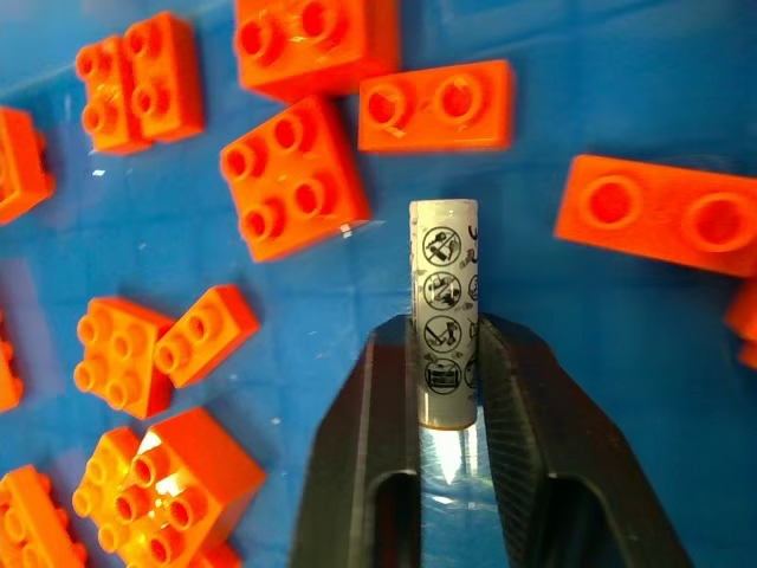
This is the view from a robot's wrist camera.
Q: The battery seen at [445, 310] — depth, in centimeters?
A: 9.4
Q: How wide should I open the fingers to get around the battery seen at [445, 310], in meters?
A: 0.013
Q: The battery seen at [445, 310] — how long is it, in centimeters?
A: 4.7
